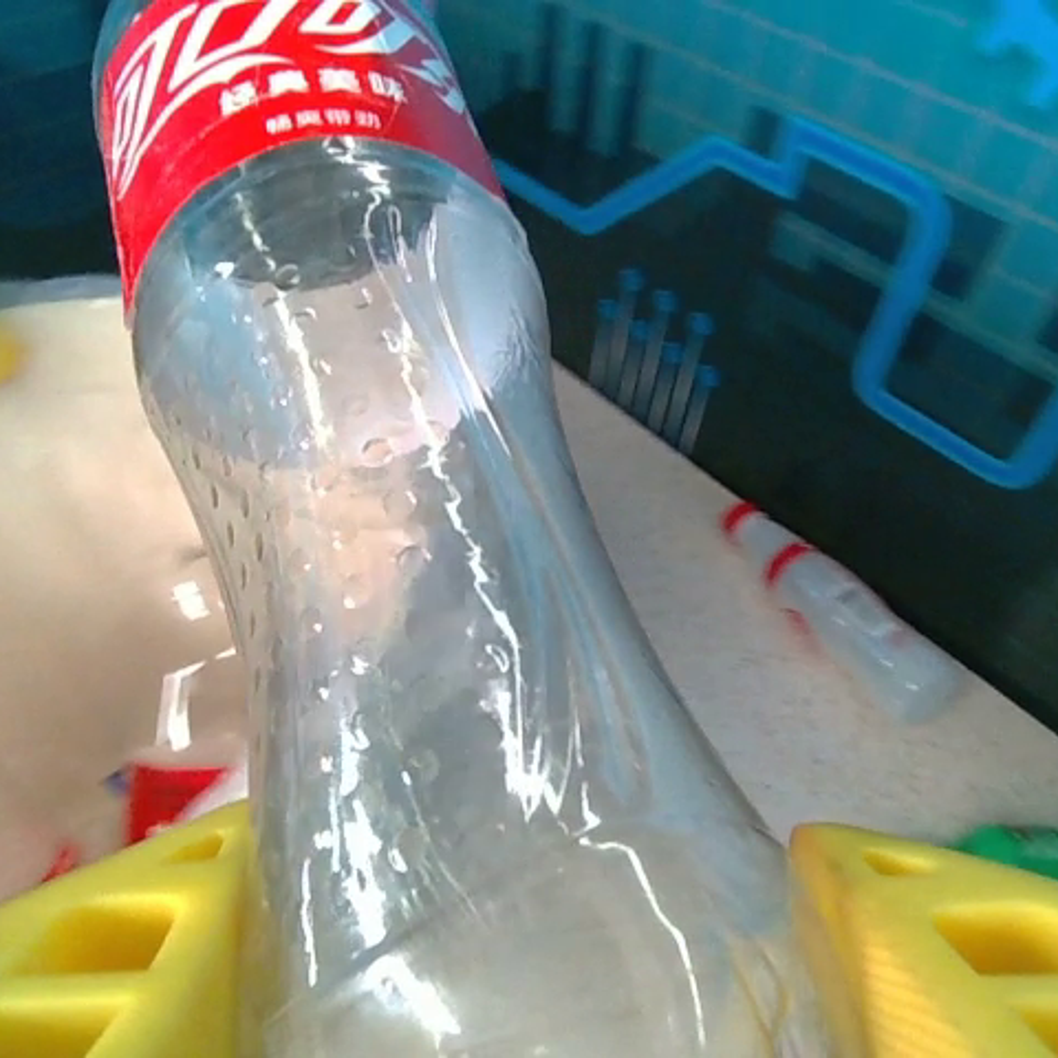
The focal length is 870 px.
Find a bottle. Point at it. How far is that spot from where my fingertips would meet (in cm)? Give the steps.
Where the fingertips would meet: at (560, 858), depth ≈ 9.3 cm
Bottle: at (904, 673), depth ≈ 54.8 cm
Forward = object depth − fingertip depth = 54.8 − 9.3 = 45.5 cm
Right of the fingertips ≈ 22.6 cm
Down from the fingertips ≈ 5.2 cm
Distance = √(forward² + right² + down²) = √(45.5² + 22.6² + 5.2²) = 51.1 cm
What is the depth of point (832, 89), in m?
0.50
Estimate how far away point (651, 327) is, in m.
0.70
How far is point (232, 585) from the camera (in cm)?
9.3
